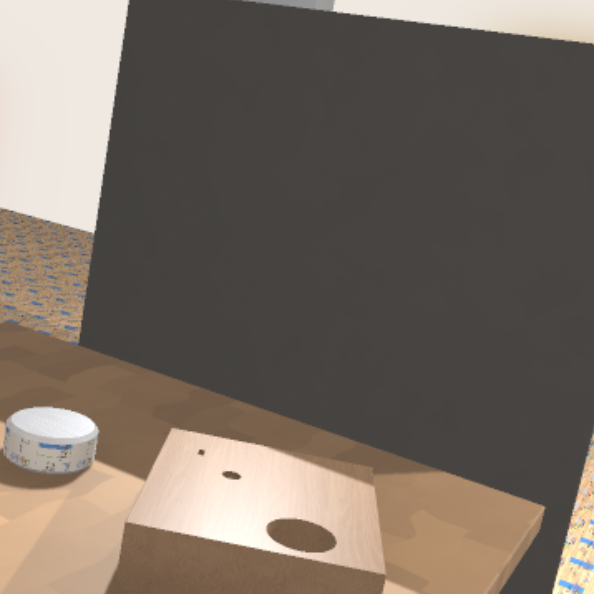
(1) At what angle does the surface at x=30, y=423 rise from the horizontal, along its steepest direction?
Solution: 1°
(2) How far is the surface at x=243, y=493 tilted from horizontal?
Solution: 0°
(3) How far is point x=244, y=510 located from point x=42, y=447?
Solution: 21.6 cm
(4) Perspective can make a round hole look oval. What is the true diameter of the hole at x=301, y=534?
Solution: 5.3 cm
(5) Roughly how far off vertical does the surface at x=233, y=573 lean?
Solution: 0°
